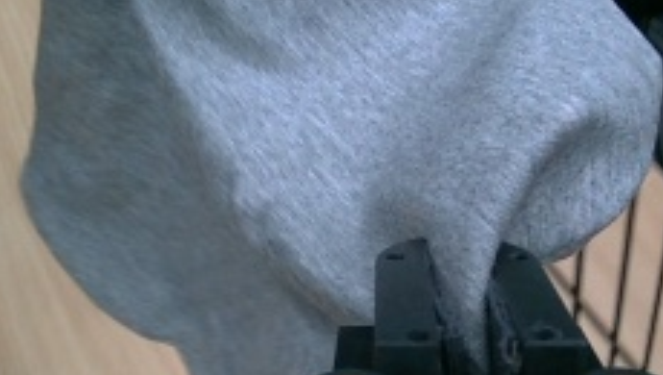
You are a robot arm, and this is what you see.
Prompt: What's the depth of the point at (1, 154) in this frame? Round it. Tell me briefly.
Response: Around 42 centimetres.

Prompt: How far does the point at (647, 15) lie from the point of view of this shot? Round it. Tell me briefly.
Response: Approximately 179 centimetres.

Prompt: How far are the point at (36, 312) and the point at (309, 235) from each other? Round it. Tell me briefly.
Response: About 26 centimetres.

